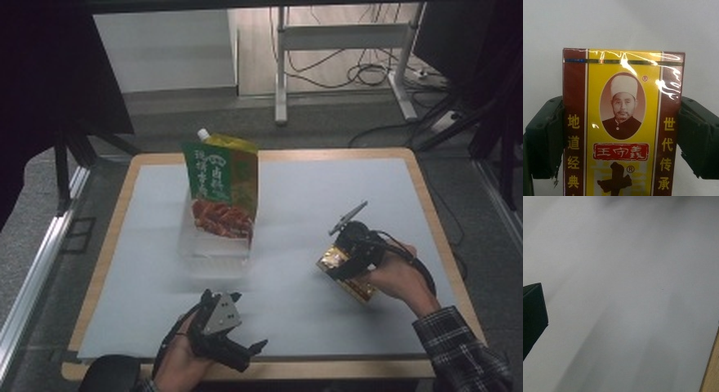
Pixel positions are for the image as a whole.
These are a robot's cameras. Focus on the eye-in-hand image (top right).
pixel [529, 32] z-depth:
14.1 cm
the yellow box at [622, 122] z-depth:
8.9 cm
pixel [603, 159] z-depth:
9.0 cm
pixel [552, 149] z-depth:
7.1 cm
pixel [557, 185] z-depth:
12.7 cm
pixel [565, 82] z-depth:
8.4 cm
